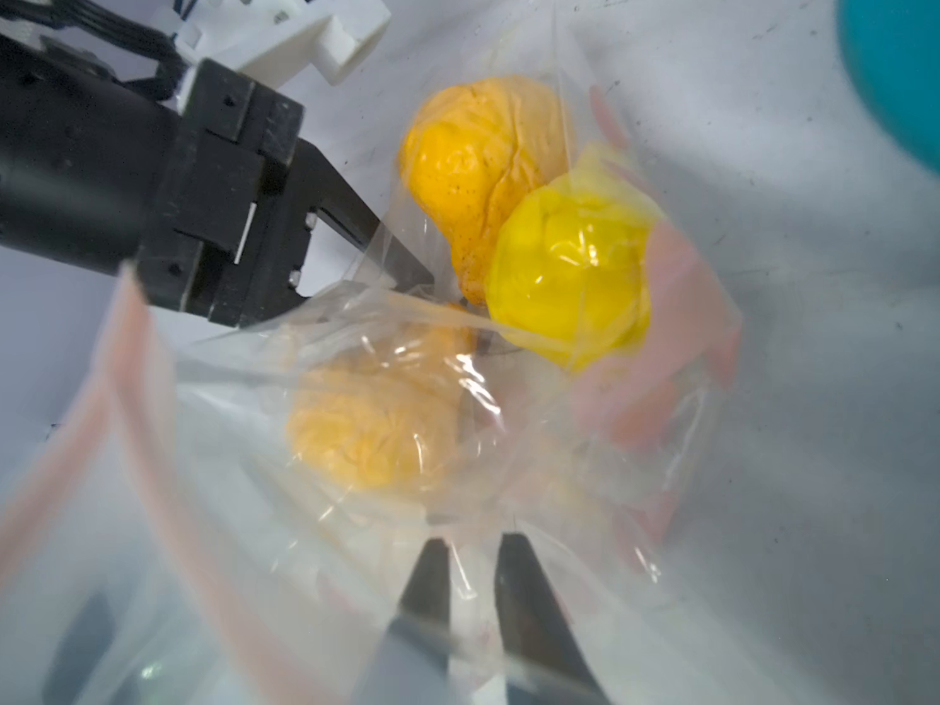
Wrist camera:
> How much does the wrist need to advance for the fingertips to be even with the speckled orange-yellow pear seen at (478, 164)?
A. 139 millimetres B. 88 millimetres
B
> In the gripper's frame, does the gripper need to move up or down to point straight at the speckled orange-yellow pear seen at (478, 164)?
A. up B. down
A
